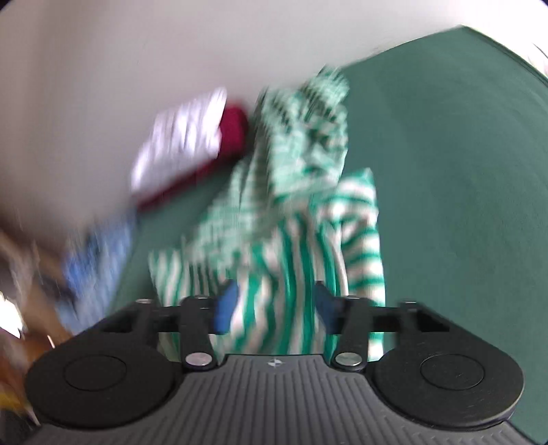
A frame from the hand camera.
Q1. Between the point at x=380, y=228 and the point at x=487, y=254, which is at greater depth?
A1. the point at x=380, y=228

Q2. Between the point at x=81, y=197 and the point at x=373, y=40, which is at greater depth?
A2. the point at x=81, y=197

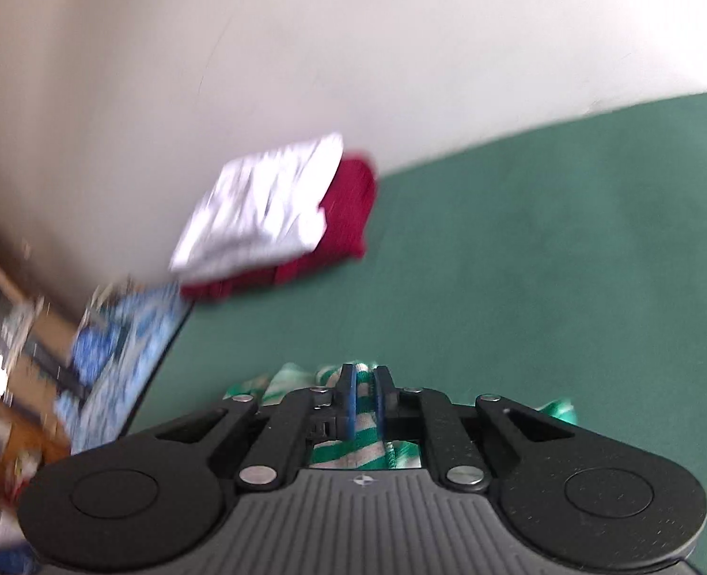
Q3. Between the point at x=102, y=200 and the point at x=580, y=188, which is at greater depth?
A3. the point at x=102, y=200

Q4. Between the point at x=483, y=371 and the point at x=322, y=64, which is at greater depth?
A4. the point at x=322, y=64

